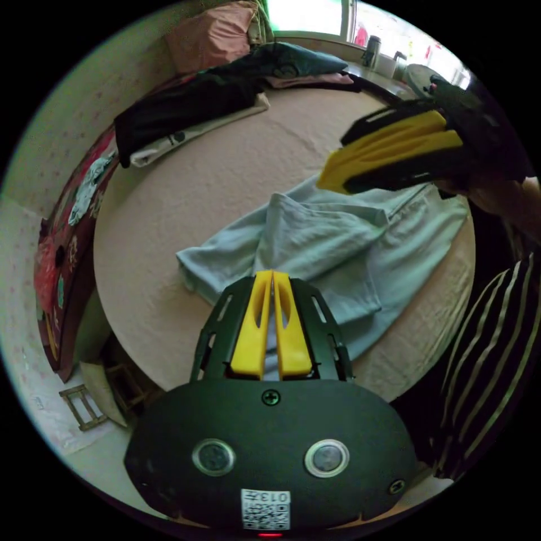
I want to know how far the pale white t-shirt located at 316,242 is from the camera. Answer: 174 mm
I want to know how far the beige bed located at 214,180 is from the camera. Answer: 211 mm
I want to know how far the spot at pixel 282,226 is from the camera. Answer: 179 mm
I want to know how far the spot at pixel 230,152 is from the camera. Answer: 220 mm
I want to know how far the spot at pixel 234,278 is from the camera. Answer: 187 mm
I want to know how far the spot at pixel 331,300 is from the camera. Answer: 167 mm
